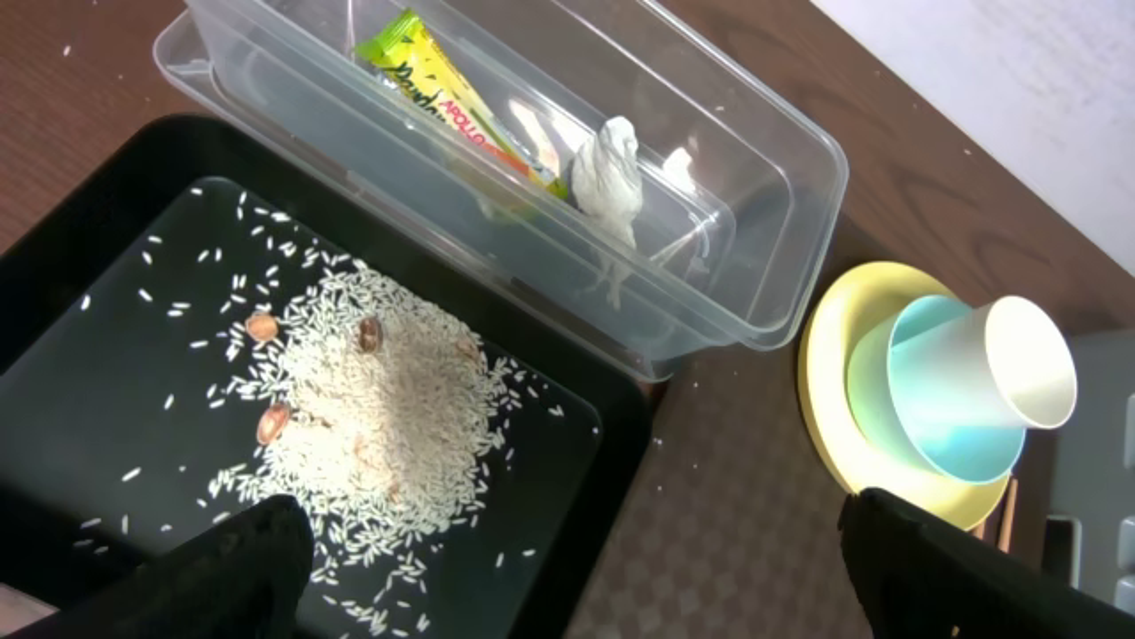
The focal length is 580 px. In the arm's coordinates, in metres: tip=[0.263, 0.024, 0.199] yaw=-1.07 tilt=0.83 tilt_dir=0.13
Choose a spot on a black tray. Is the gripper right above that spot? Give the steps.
Black tray: at (96, 361)
Going straight down, the gripper lands at: (414, 506)
Error right in the image ≈ -0.141 m
Error up in the image ≈ 0.059 m
Image right, in the arm's axes = (cos(yaw), sin(yaw)) = (cos(-1.07), sin(-1.07)) = (0.480, -0.877)
Image up, in the arm's axes = (-sin(yaw), cos(yaw)) = (0.877, 0.480)
Move = error right * image right + error up * image up = -0.141 * (0.480, -0.877) + 0.059 * (0.877, 0.480) = (-0.016, 0.152) m
Goal = tip + move = (0.263, 0.024) + (-0.016, 0.152) = (0.247, 0.176) m
Length of the move = sqrt((-0.016)^2 + 0.152^2) = 0.153 m
Lined up (within 0.02 m)? 0.153 >= 0.02, so no
